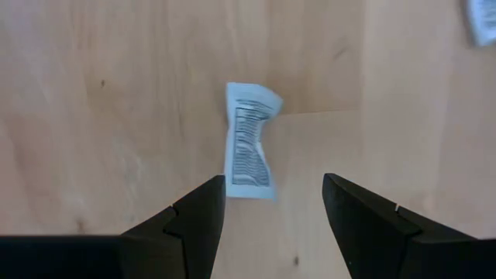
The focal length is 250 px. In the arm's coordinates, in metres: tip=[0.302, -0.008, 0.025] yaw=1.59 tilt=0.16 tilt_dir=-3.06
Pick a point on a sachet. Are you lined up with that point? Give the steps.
Sachet: pixel (249, 143)
Where the gripper would land: (268, 163)
Error right in the picture ~ -0.011 m
Error up in the picture ~ 0.011 m
Picture right, in the arm's axes = (cos(yaw), sin(yaw)) = (cos(1.59), sin(1.59)) = (-0.019, 1.000)
Picture up, in the arm's axes = (-sin(yaw), cos(yaw)) = (-1.000, -0.019)
Move = error right * picture right + error up * picture up = -0.011 * (-0.019, 1.000) + 0.011 * (-1.000, -0.019) = (-0.011, -0.011) m
Goal = tip + move = (0.302, -0.008) + (-0.011, -0.011) = (0.291, -0.019) m
Distance to move = sqrt((-0.011)**2 + (-0.011)**2) = 0.016 m
Lined up (within 0.02 m)? 0.016 < 0.02, so yes
